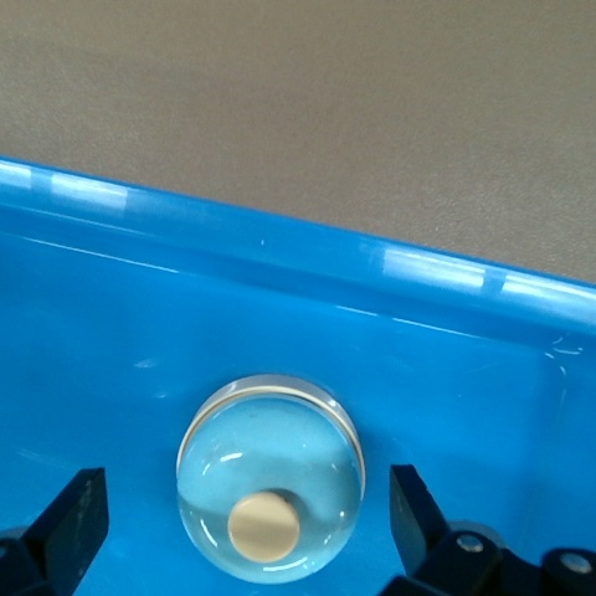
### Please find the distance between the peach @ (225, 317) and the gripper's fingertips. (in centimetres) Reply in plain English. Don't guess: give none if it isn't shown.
none

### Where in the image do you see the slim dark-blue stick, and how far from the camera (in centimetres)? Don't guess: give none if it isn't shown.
none

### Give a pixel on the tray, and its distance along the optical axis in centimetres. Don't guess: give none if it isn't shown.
(253, 250), 13.5 cm

